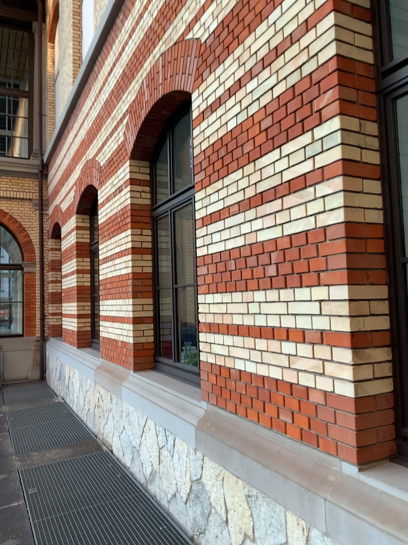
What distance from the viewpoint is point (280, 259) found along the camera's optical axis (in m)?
2.43

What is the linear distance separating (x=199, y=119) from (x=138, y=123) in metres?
1.51

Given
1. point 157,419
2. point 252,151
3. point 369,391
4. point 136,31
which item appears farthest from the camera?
point 136,31

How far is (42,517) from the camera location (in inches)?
139

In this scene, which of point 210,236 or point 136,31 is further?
point 136,31

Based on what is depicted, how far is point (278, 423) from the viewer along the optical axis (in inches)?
97.0

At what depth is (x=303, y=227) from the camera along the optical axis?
7.50ft

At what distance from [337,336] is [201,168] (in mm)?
1745

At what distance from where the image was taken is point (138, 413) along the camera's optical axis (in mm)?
4305

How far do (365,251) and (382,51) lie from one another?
975mm

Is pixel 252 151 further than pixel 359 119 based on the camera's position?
Yes

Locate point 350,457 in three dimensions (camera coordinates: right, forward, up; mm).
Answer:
(646, 1971, -835)

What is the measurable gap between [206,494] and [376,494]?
1522mm

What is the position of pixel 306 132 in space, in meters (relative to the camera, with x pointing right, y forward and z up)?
(0.52, 2.27, 0.68)

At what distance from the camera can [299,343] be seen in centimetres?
229

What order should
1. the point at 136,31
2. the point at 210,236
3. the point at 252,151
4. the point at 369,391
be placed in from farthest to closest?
the point at 136,31
the point at 210,236
the point at 252,151
the point at 369,391

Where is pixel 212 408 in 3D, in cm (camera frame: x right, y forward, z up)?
(6, 307, -97)

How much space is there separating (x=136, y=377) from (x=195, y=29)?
318cm

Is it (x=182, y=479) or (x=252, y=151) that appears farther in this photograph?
(x=182, y=479)

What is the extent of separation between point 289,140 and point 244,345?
122 cm

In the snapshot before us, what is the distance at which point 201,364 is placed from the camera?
3.30 m

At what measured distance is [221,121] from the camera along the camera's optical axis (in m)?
3.06

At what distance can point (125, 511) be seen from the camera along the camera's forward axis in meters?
3.51
